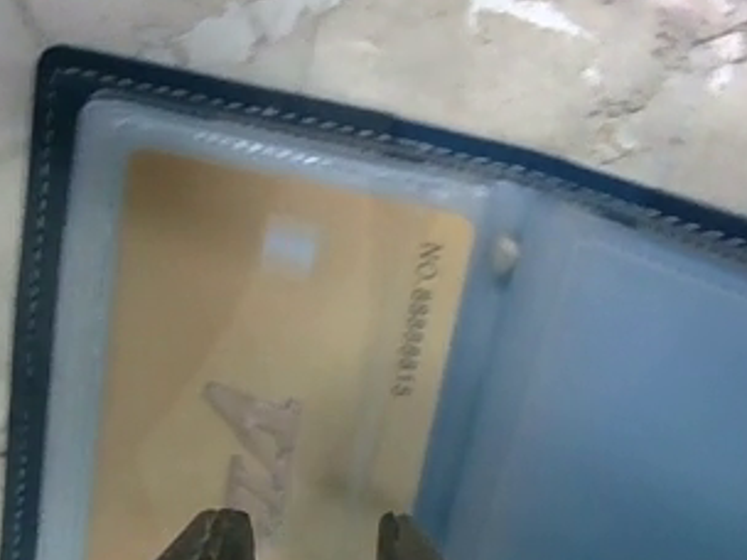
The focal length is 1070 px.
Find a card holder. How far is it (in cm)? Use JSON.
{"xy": [716, 433], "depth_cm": 16.4}
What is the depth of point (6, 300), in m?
0.190
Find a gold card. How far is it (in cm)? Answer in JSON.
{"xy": [288, 278], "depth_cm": 16.5}
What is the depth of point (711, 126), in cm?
15.4
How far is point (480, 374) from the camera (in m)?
0.171
